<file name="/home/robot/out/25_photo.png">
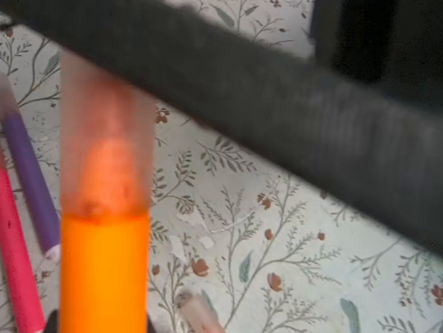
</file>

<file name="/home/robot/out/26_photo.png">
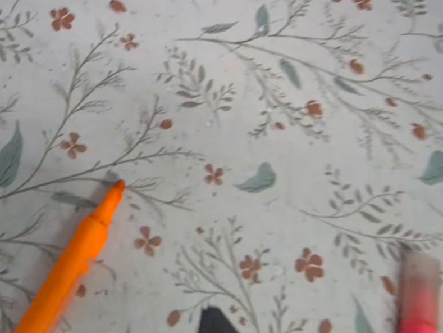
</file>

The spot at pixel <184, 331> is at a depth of 20.1 cm.
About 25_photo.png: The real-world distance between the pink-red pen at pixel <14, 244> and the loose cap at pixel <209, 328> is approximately 12.6 cm.
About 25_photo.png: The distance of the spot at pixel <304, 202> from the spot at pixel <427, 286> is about 10.7 cm.
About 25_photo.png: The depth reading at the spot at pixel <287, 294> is 30.5 cm.
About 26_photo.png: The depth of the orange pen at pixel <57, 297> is 16.4 cm.
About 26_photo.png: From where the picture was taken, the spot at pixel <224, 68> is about 25.7 cm away.
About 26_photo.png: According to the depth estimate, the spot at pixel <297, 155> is 26.2 cm from the camera.
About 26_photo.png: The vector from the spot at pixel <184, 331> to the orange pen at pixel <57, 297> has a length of 6.7 cm.
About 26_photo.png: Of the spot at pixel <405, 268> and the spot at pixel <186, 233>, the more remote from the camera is the spot at pixel <405, 268>.
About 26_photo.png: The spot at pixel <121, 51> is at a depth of 22.6 cm.
